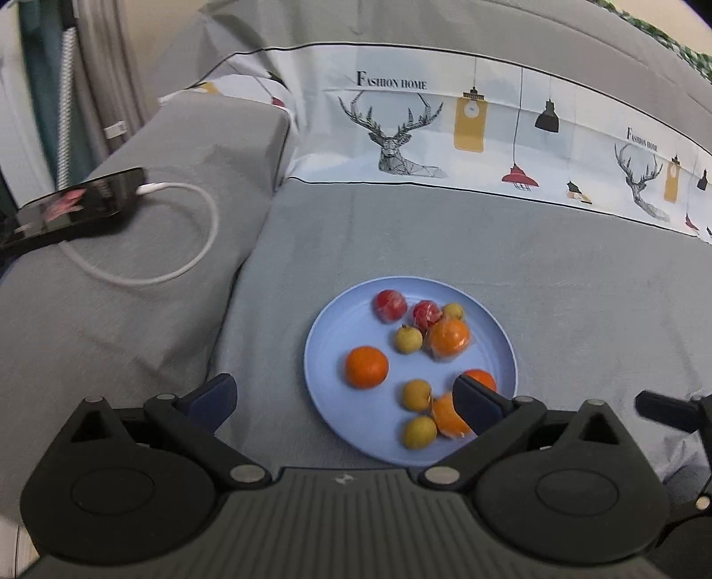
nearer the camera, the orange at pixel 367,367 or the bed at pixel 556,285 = the orange
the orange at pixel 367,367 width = 3.9 centimetres
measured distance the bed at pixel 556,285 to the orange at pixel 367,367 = 29.5 centimetres
